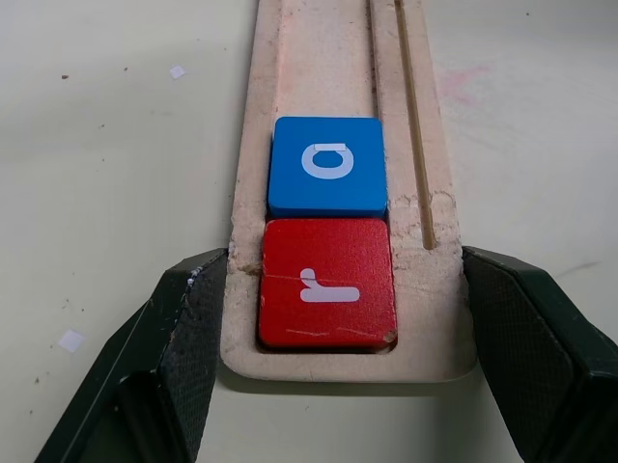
The real-world distance between the point at x=368, y=179 and the point at x=71, y=346 is approximately 85 mm.
Relative to the camera, the point at x=71, y=346 sits at a depth of 90 mm.
The camera sees the point at x=448, y=139 at a depth of 112 mm.
Taking depth into account, the point at x=448, y=139 and the point at x=399, y=255 are 41 mm apart.
The 3D distance between the point at x=384, y=383 and the point at x=168, y=409 comes to 49 mm.
